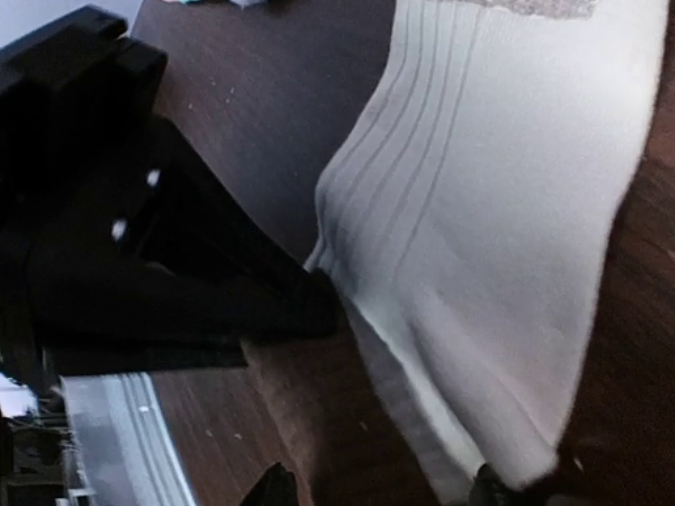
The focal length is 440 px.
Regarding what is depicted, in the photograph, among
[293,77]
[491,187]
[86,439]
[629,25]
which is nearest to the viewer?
[629,25]

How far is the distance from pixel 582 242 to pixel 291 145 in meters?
0.112

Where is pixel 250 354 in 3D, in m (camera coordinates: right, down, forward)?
(-0.025, 0.029, 0.122)

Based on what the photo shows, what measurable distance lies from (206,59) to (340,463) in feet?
0.756

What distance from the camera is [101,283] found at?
0.082 meters

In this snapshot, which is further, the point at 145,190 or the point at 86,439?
the point at 86,439

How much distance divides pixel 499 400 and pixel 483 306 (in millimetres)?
22

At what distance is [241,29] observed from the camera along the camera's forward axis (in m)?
0.208

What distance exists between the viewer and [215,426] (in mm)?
201

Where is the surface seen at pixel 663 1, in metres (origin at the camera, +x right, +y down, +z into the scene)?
(0.065, -0.051, 0.062)

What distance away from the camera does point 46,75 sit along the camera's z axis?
2.91 inches

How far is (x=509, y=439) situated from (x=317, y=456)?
0.161 feet

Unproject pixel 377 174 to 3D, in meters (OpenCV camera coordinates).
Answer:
(0.011, -0.022, 0.124)

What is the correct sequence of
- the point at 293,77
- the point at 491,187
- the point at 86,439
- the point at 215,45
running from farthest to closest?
the point at 86,439, the point at 215,45, the point at 293,77, the point at 491,187

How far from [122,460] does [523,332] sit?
399 millimetres

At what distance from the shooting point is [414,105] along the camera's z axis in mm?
115

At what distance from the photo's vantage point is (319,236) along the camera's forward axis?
143 millimetres

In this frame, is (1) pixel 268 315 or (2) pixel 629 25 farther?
(1) pixel 268 315

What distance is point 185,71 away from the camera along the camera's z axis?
0.270 meters

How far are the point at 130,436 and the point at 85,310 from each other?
11.70 inches

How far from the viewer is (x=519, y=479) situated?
0.084 metres

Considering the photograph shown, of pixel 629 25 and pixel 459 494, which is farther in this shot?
pixel 459 494

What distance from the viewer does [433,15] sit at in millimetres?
109
